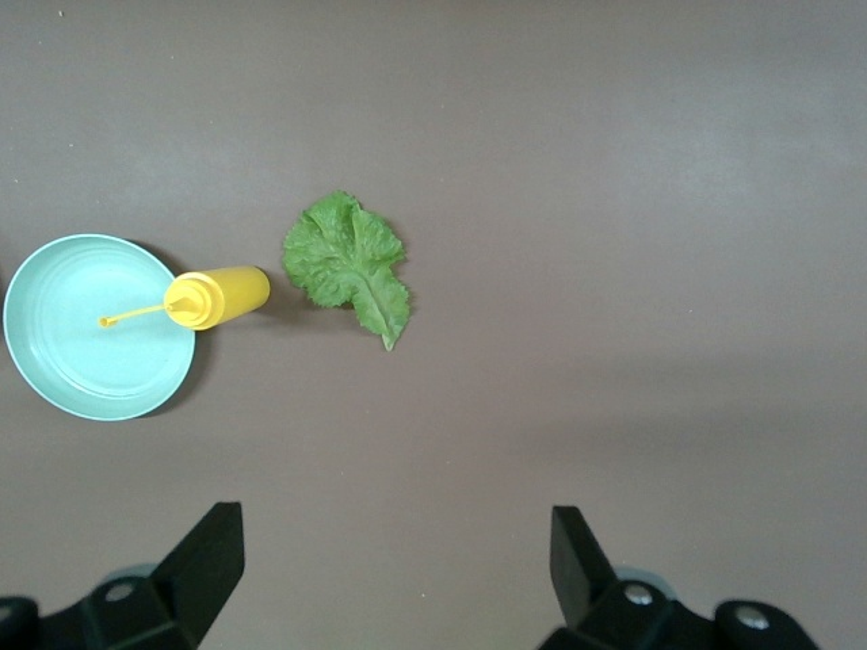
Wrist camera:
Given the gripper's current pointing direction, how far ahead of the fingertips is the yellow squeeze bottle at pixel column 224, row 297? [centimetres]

27.7 cm along the approach axis.

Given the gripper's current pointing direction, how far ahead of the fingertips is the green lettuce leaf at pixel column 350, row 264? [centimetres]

39.5 cm along the approach axis.

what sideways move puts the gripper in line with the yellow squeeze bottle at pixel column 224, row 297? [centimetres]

Close to 16.2 cm to the left.

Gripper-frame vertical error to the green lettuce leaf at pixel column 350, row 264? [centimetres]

Move the gripper 8.0 cm up.

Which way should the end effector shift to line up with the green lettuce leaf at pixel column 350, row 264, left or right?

Left, I think.

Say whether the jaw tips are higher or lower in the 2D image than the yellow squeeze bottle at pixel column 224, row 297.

The jaw tips are lower in the 2D image.

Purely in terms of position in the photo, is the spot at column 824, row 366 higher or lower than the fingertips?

The spot at column 824, row 366 is higher in the photo.

